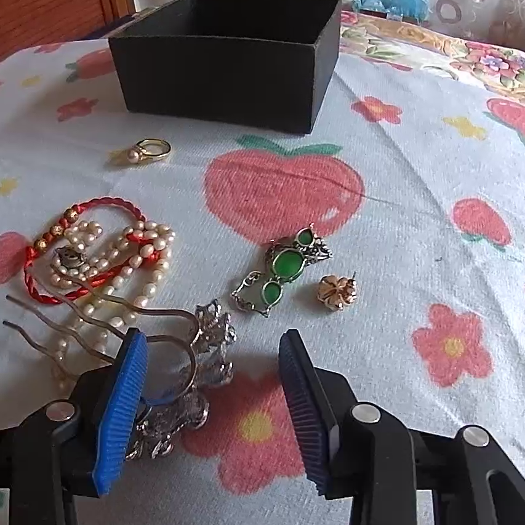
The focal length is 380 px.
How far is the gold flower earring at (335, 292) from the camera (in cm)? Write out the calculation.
Physical size ≈ 1.6 cm
Edge pixels: (316, 291), (357, 295)
Size in the image = sqrt((357 - 316)^2 + (295 - 291)^2) = 41 px
Distance from the camera = focal length * physical size / size in the image = 380 * 1.6 / 41 = 14.8 cm
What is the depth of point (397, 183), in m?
0.177
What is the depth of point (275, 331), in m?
0.134
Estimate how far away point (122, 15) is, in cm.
124.5
